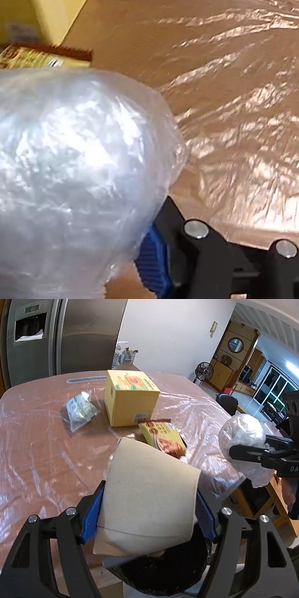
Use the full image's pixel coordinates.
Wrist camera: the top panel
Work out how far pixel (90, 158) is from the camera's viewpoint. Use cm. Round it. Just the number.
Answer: 7
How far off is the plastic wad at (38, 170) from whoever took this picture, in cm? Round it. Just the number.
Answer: 7
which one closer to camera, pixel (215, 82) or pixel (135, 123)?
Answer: pixel (135, 123)
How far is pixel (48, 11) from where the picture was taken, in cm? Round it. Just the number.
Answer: 21
